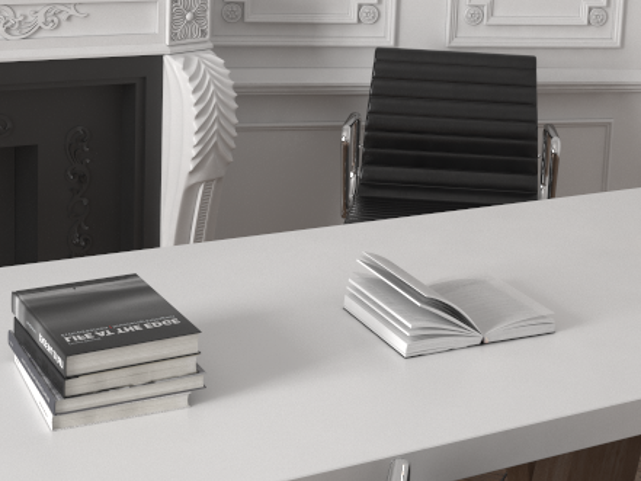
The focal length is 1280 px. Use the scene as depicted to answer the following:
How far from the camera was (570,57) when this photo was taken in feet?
13.3

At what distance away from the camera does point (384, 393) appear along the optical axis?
6.25 feet

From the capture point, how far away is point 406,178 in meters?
3.74

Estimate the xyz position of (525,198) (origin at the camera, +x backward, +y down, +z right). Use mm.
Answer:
(-3684, -119, 588)

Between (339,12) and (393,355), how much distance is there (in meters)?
2.04

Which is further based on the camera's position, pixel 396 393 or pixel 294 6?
pixel 294 6

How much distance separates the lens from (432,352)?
2.04m

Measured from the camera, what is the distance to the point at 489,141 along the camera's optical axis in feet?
12.0

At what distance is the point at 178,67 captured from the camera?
11.0 ft

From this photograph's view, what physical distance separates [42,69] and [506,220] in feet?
4.16

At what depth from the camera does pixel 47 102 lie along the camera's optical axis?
11.2ft

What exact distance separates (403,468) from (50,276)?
91 cm

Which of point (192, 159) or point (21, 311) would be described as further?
point (192, 159)

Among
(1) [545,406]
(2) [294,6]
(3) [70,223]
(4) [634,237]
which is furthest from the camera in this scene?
(2) [294,6]

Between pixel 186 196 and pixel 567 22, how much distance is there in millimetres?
1393

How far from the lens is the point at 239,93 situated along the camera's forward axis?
152 inches

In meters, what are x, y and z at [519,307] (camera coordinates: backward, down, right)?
(-2.15, 0.11, 0.33)

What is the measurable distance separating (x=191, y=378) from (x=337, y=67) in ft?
7.28

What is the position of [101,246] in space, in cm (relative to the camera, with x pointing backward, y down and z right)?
(-360, 1, -60)

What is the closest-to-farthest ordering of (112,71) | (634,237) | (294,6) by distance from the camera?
1. (634,237)
2. (112,71)
3. (294,6)

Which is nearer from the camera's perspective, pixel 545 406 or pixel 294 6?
pixel 545 406

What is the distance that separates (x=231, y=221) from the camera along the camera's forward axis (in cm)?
401

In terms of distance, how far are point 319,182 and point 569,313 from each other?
1.89m
